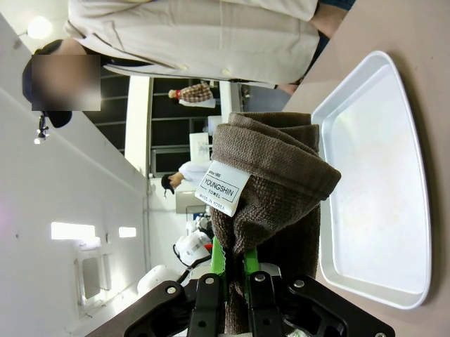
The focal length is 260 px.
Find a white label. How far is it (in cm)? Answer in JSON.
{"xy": [222, 184], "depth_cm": 11.7}
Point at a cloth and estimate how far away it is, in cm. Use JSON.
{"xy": [272, 145], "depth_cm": 10.6}
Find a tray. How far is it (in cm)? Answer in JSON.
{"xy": [375, 255], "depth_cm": 34.6}
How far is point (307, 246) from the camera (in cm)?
13.0
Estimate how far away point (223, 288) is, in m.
0.10
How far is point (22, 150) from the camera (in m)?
1.68
